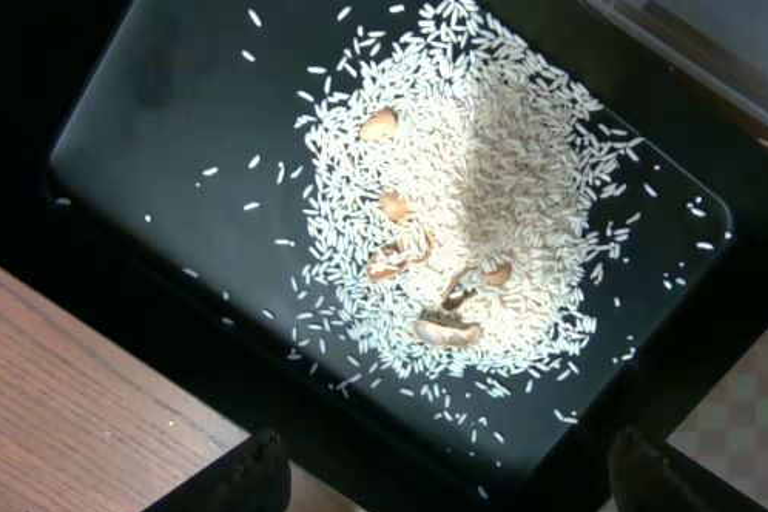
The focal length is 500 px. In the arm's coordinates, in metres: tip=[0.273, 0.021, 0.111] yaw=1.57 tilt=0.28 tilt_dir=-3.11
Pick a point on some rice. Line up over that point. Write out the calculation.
Rice: pixel (472, 201)
Going straight down, the gripper lands at: (445, 310)
Error right in the picture: about 0.010 m
Error up in the picture: about 0.045 m
Picture right, in the arm's axes = (cos(yaw), sin(yaw)) = (cos(1.57), sin(1.57)) = (0.001, 1.000)
Picture up, in the arm's axes = (-sin(yaw), cos(yaw)) = (-1.000, 0.001)
Move = error right * picture right + error up * picture up = 0.010 * (0.001, 1.000) + 0.045 * (-1.000, 0.001) = (-0.045, 0.010) m
Goal = tip + move = (0.273, 0.021) + (-0.045, 0.010) = (0.228, 0.031) m
Length of the move = sqrt((-0.045)^2 + 0.010^2) = 0.046 m
Lined up before the move (within 0.02 m)? 0.046 >= 0.02, so no
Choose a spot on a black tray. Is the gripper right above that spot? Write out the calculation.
Black tray: pixel (148, 93)
Going straight down, the gripper lands at: (445, 310)
Error right in the picture: about -0.120 m
Error up in the picture: about 0.088 m
Picture right, in the arm's axes = (cos(yaw), sin(yaw)) = (cos(1.57), sin(1.57)) = (0.001, 1.000)
Picture up, in the arm's axes = (-sin(yaw), cos(yaw)) = (-1.000, 0.001)
Move = error right * picture right + error up * picture up = -0.120 * (0.001, 1.000) + 0.088 * (-1.000, 0.001) = (-0.088, -0.120) m
Goal = tip + move = (0.273, 0.021) + (-0.088, -0.120) = (0.185, -0.099) m
Length of the move = sqrt((-0.088)^2 + (-0.120)^2) = 0.149 m
Lined up (within 0.02 m)? 0.149 >= 0.02, so no
